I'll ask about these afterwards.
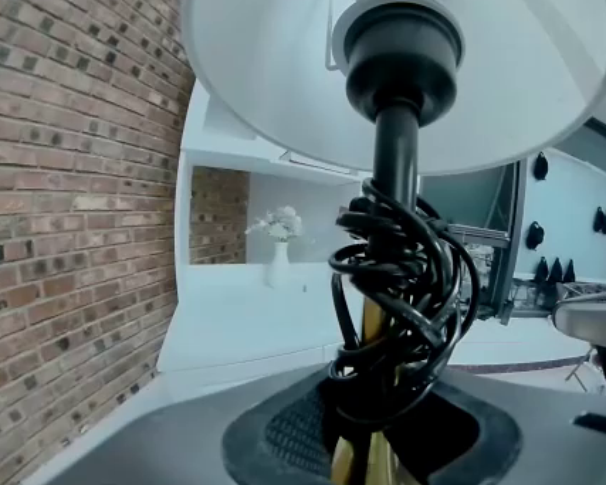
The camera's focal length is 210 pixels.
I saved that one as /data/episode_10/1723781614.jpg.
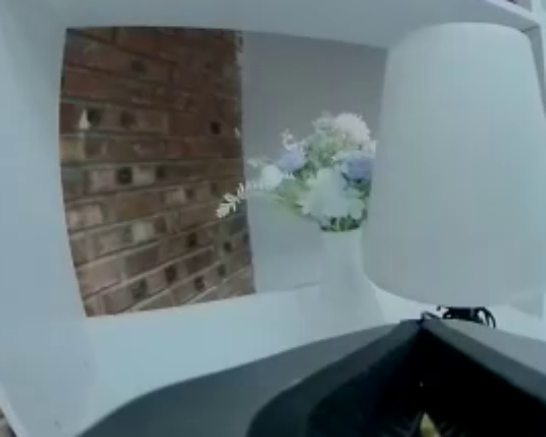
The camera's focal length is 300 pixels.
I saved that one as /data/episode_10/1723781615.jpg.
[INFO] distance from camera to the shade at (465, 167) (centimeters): 13.9
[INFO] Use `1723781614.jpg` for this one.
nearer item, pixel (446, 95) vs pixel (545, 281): pixel (446, 95)
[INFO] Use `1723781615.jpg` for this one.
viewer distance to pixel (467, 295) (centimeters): 14.4
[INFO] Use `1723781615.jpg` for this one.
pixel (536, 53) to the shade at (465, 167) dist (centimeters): 38.4
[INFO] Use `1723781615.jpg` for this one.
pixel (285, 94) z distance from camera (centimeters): 95.0
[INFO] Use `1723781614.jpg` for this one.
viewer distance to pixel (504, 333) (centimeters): 113.4
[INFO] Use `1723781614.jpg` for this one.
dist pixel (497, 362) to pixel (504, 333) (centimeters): 26.0
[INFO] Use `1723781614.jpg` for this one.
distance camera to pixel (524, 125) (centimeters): 7.3
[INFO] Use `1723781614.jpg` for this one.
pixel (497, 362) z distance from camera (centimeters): 103.3
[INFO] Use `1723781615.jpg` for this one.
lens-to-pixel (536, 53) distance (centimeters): 29.3
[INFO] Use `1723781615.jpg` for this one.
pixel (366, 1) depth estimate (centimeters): 31.7
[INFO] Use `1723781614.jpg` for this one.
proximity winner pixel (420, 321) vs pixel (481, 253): pixel (420, 321)
